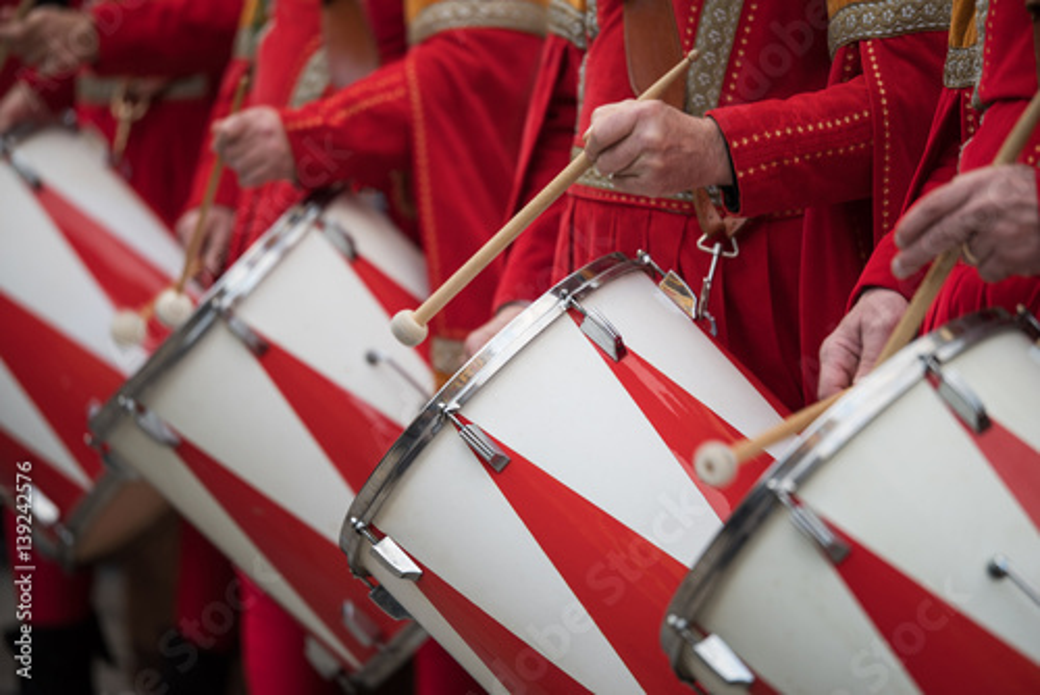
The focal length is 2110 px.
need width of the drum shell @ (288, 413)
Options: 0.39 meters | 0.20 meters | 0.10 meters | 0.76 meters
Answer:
0.39 meters
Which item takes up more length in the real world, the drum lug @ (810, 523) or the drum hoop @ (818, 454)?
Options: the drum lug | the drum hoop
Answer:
the drum hoop
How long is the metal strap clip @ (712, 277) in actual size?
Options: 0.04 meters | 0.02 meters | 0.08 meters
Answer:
0.08 meters
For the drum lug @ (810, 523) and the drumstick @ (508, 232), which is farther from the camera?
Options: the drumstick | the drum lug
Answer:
the drumstick
